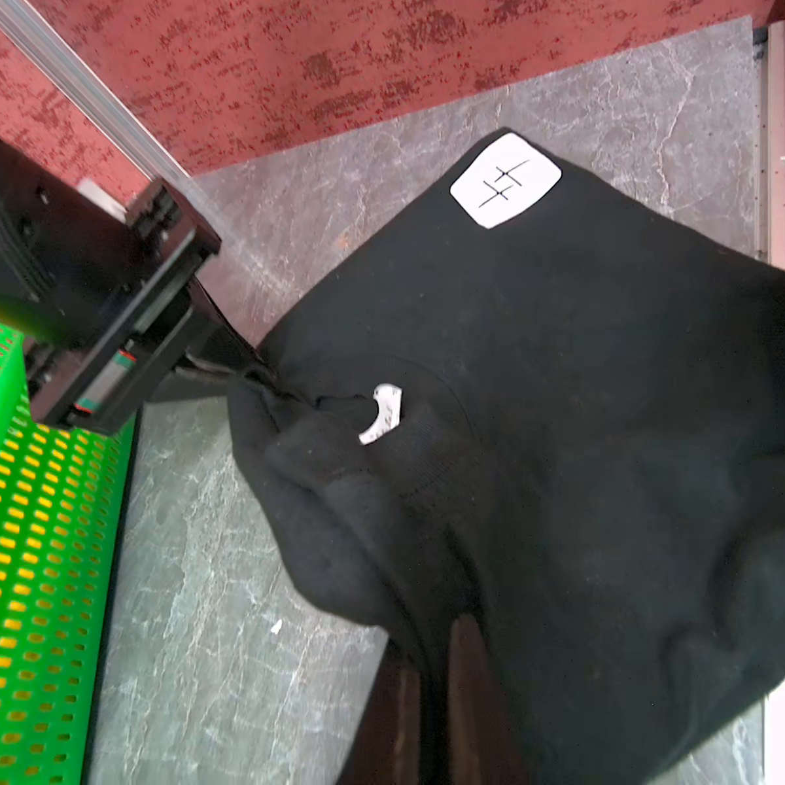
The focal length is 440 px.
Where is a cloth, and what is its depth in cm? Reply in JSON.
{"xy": [653, 445], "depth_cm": 16.4}
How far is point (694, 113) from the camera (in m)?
0.252
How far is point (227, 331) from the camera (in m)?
0.208
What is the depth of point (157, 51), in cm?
50.0
